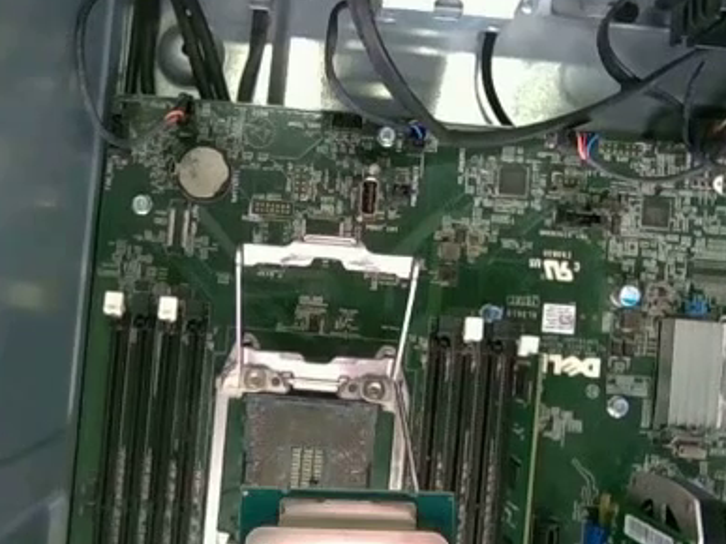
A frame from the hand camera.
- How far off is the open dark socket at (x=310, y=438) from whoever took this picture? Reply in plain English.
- 0.288 m from the camera.
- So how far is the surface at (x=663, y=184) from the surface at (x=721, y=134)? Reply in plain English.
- It comes to 0.029 m.
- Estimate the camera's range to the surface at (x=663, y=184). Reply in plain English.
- Approximately 0.309 m.
